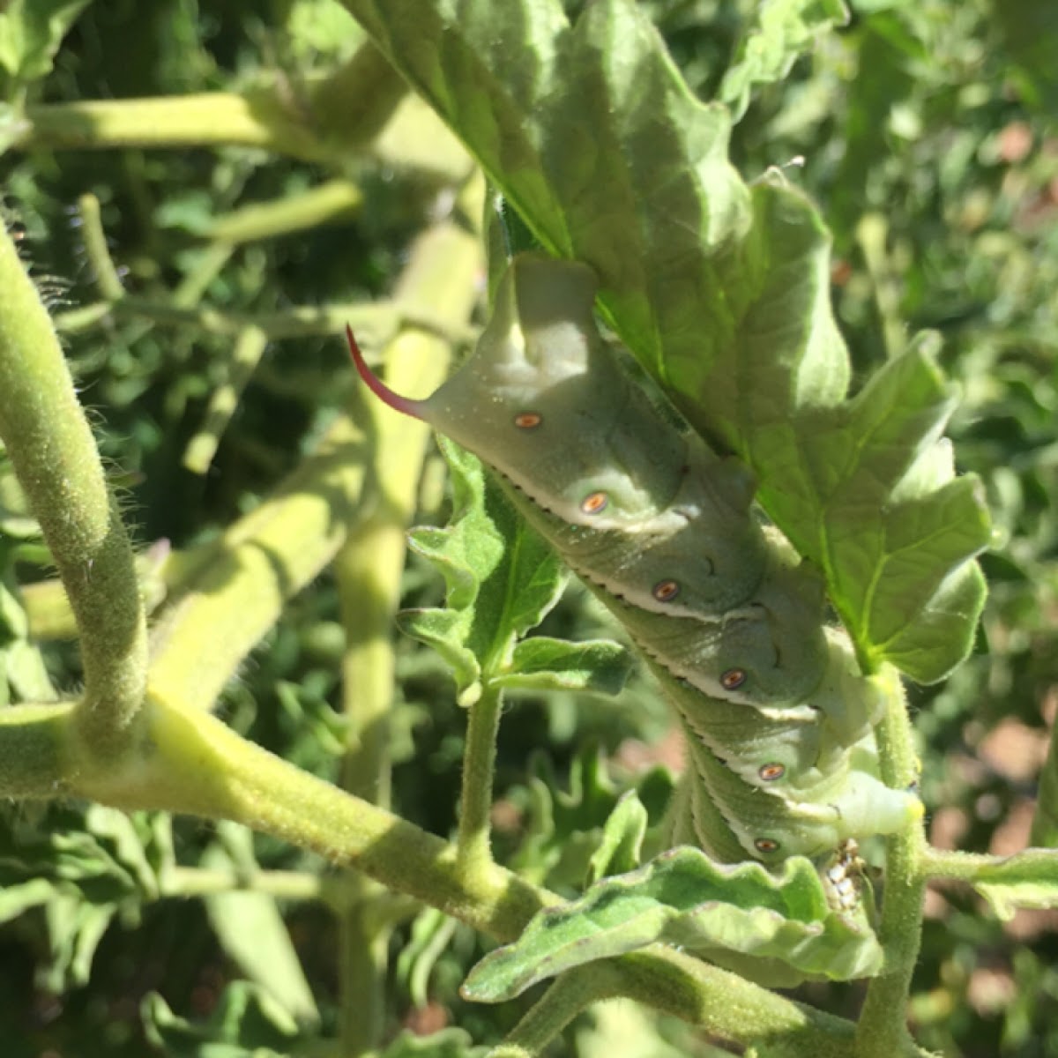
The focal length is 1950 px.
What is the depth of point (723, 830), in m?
0.228
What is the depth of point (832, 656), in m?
0.204
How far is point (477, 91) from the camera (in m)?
0.151
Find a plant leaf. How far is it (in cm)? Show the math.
Position in the image: (684, 922)
Edges: (472, 970), (868, 929)
Size in the image = sqrt((868 - 472)^2 + (970 - 929)^2) = 398 px
Actual size ≈ 3.4 cm
Distance from the camera = focal length * actual size / size in the image = 1950 * 3.4 / 398 = 16.7 cm
